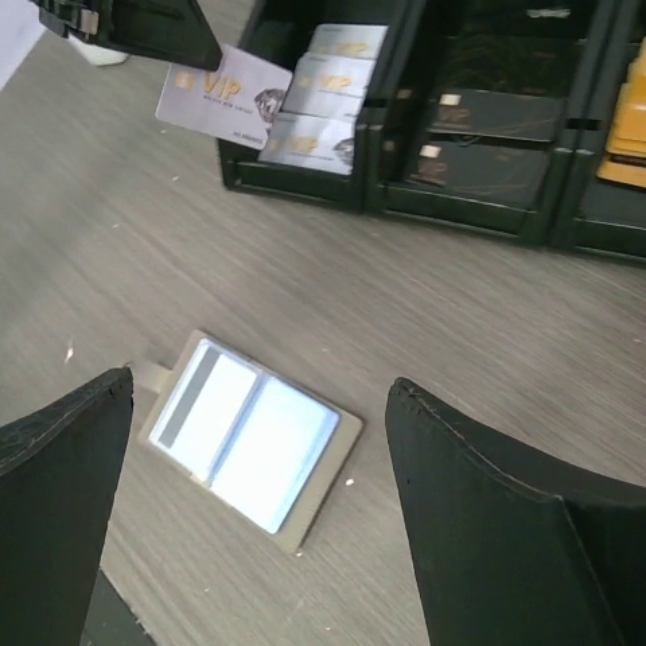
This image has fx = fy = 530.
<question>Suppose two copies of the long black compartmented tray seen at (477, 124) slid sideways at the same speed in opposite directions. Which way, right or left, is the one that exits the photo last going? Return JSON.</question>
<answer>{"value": "left"}</answer>
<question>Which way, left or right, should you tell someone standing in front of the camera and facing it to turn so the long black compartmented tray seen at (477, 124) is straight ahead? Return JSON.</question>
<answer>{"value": "left"}</answer>
